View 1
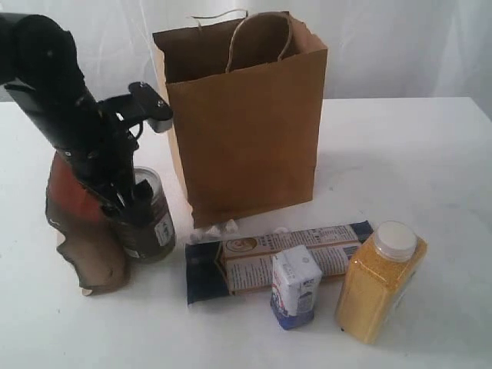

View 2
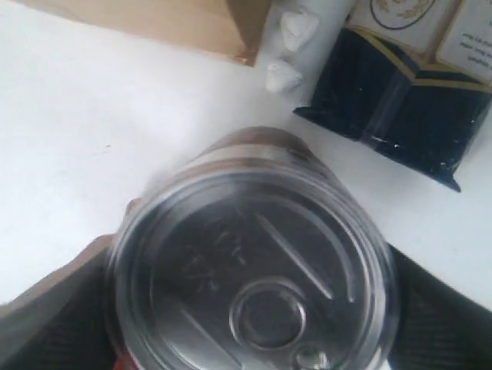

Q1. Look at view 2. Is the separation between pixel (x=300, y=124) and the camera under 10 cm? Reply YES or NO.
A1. NO

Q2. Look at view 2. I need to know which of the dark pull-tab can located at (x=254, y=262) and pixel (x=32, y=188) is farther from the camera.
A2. pixel (x=32, y=188)

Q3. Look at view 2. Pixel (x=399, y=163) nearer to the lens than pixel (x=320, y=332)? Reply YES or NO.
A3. NO

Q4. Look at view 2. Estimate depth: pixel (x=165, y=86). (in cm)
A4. 24.1

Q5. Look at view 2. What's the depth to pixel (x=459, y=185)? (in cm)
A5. 23.1

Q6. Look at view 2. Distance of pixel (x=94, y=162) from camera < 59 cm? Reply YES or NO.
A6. YES

